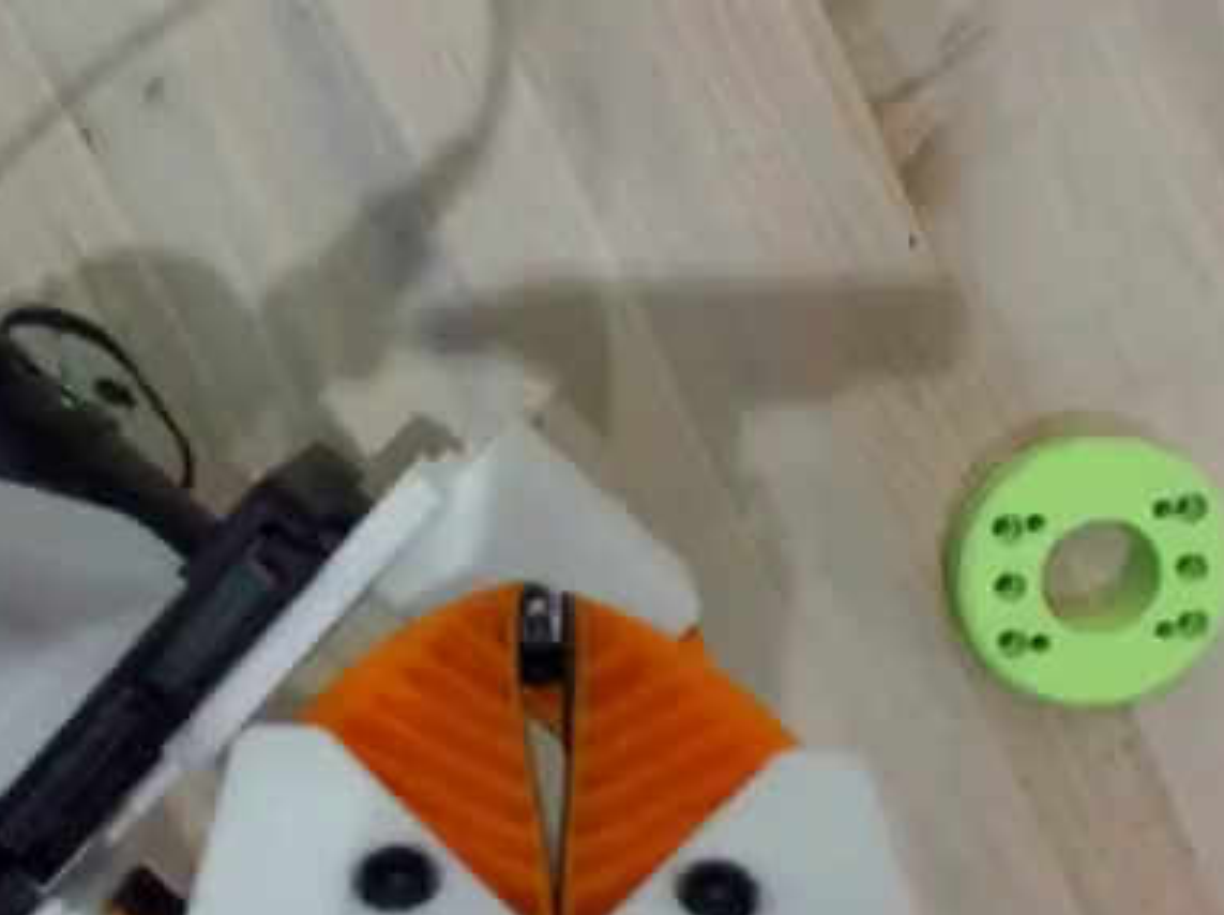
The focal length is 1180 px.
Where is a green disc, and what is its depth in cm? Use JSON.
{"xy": [1090, 653], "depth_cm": 38.5}
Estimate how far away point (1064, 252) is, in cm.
38.0
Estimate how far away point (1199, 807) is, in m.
0.415
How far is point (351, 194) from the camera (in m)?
0.385
